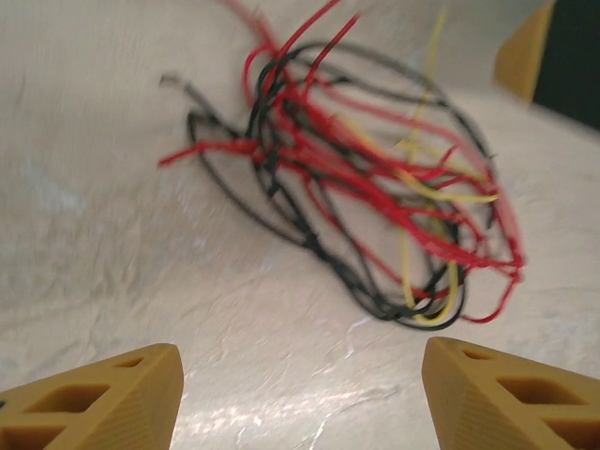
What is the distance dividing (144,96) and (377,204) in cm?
14.0

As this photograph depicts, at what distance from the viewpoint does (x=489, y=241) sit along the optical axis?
25.6cm

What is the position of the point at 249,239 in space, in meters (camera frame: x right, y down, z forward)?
(-0.025, 0.009, 0.199)

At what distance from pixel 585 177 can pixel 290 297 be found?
10.59 inches

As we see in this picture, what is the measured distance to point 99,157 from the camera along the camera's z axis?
0.178 m

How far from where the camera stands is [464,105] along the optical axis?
10.22 inches

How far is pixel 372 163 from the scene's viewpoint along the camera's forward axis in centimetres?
21.0

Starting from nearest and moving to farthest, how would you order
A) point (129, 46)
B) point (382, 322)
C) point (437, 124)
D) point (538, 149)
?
point (129, 46)
point (382, 322)
point (437, 124)
point (538, 149)

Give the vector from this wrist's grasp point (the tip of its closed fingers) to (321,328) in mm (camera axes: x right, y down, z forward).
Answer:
(13, 26, 114)

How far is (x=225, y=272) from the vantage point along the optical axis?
0.193 m

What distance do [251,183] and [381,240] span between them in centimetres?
8.7

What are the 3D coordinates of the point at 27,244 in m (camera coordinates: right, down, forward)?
(-0.122, 0.010, 0.165)

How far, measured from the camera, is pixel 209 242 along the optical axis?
0.192 m

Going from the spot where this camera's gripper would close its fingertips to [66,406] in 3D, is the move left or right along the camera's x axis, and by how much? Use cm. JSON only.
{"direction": "left", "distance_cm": 4.6}

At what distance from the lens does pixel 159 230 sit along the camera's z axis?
18.4 centimetres

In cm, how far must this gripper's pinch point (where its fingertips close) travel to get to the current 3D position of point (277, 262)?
11.0

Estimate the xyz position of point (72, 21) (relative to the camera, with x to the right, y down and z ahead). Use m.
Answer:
(-0.111, -0.100, 0.180)

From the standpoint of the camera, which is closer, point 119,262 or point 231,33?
point 119,262

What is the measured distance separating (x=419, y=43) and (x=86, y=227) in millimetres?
238

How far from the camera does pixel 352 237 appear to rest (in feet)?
0.709

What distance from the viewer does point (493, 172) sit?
25.5 centimetres

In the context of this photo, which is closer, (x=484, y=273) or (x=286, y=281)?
(x=286, y=281)

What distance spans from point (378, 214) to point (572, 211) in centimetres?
17.9

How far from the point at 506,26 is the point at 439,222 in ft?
0.571

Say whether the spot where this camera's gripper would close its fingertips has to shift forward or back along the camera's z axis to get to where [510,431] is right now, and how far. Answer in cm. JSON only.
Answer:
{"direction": "back", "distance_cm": 3.6}

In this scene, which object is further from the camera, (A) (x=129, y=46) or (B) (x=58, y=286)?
(A) (x=129, y=46)

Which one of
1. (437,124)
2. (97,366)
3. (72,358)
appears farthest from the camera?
(437,124)
